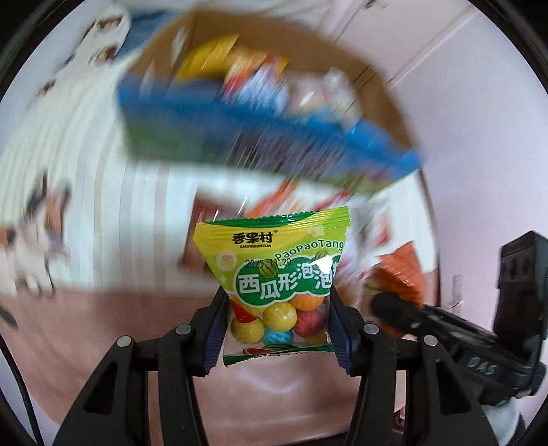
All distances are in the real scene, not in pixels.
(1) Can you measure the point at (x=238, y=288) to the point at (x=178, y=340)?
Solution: approximately 0.036 meters
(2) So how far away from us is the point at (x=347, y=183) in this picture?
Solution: approximately 0.287 meters
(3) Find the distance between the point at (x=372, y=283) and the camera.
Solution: approximately 0.162 meters
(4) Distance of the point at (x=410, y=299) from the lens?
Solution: approximately 0.134 meters
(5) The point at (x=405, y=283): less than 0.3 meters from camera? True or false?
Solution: true
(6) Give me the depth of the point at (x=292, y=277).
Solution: approximately 0.092 meters
